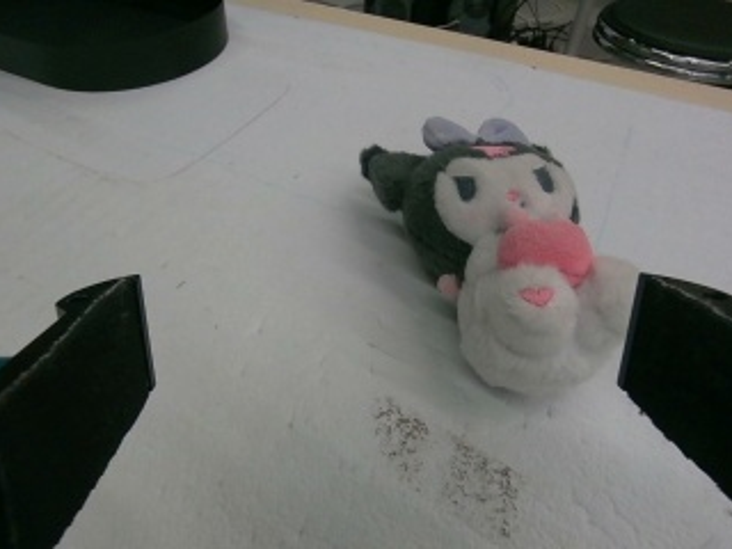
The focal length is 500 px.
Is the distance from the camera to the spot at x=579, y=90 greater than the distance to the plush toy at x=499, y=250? yes
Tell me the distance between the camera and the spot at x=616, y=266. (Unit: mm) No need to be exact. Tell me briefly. Roughly 148 millimeters.
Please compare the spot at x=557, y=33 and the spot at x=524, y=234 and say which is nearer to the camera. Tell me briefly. The spot at x=524, y=234, by the look of it.
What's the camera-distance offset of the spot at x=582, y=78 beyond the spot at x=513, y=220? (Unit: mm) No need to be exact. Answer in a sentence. It's 178 millimeters deeper.
